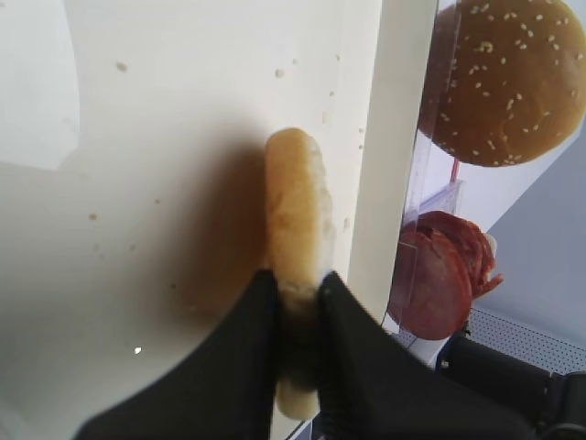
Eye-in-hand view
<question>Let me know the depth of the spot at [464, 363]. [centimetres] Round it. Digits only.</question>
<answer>42</answer>
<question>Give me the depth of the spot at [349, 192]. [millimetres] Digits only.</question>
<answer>239</answer>
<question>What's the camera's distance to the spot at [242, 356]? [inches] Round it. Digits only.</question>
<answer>3</answer>
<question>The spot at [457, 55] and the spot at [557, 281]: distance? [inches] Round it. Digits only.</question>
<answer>51</answer>
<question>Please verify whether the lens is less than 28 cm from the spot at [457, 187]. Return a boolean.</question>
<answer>false</answer>
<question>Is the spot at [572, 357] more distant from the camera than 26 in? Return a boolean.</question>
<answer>true</answer>
